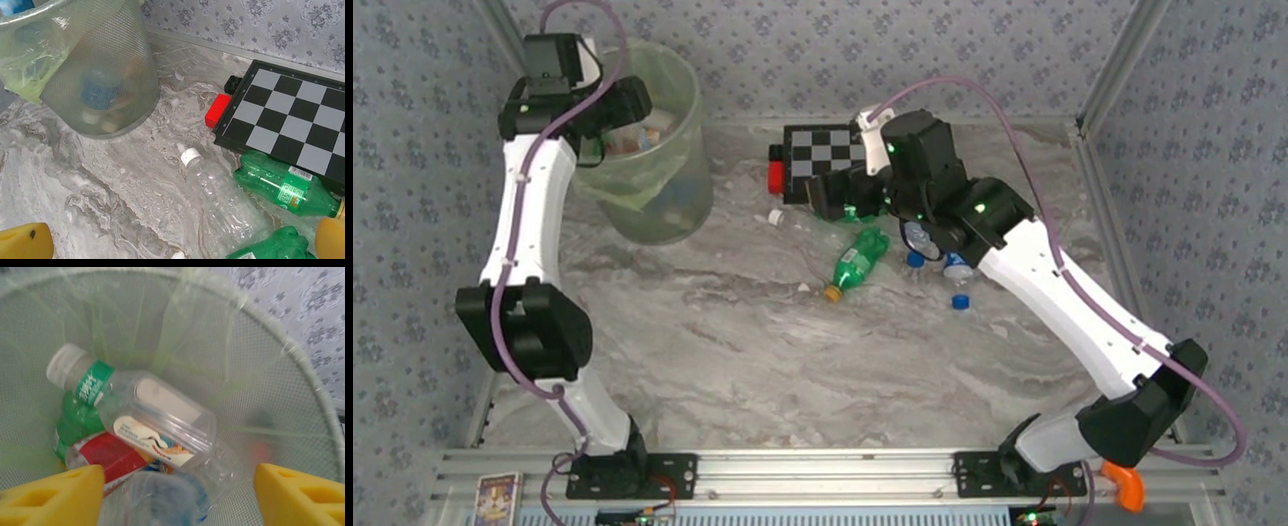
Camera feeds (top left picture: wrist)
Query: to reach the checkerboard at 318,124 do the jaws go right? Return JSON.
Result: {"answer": true}
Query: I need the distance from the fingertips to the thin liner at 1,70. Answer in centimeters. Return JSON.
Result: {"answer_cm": 34.1}
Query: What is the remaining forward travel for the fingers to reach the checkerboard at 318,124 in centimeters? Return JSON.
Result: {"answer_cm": 31.5}
